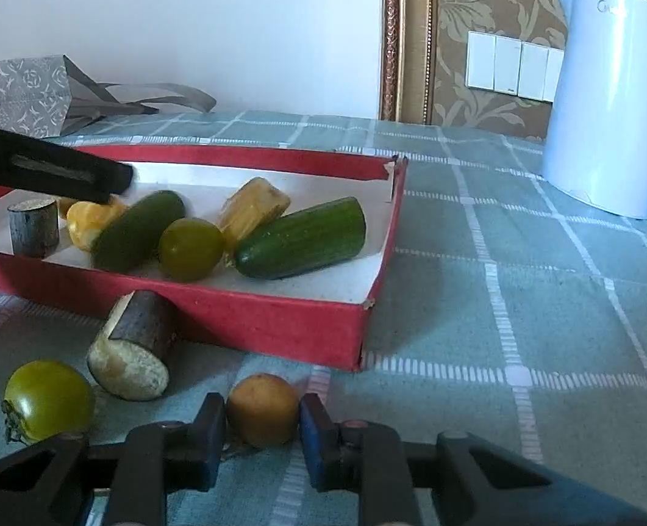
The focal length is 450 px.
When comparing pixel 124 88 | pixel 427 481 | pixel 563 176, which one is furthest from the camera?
pixel 124 88

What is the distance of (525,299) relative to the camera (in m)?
0.248

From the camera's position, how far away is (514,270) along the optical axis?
0.279 m

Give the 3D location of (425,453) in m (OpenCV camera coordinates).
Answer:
(0.023, 0.040, 0.090)

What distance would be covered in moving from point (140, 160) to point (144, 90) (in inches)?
12.54

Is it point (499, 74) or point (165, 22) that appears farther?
point (165, 22)

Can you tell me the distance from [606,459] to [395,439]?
0.421 ft

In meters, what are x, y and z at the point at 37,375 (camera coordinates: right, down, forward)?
(-0.102, 0.040, 0.137)

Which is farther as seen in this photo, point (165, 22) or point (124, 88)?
point (165, 22)

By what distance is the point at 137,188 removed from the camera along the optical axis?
1.179ft

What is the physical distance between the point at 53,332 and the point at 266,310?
0.383ft

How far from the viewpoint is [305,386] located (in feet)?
0.602

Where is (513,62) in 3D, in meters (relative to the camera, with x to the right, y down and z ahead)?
(0.302, -0.311, 0.616)

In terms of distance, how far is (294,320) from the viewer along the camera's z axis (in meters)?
0.180

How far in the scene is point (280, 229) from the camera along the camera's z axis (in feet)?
0.795

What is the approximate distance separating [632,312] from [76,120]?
25.83 inches

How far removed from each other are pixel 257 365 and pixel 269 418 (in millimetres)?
59

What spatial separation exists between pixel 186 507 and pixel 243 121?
521mm

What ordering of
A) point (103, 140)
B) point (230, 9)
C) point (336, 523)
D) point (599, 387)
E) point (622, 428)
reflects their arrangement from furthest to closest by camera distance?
point (230, 9) → point (103, 140) → point (599, 387) → point (622, 428) → point (336, 523)

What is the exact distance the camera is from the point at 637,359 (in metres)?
0.205

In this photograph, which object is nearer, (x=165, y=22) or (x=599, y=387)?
(x=599, y=387)

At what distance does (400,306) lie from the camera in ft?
0.781

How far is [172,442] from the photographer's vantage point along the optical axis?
8.9cm
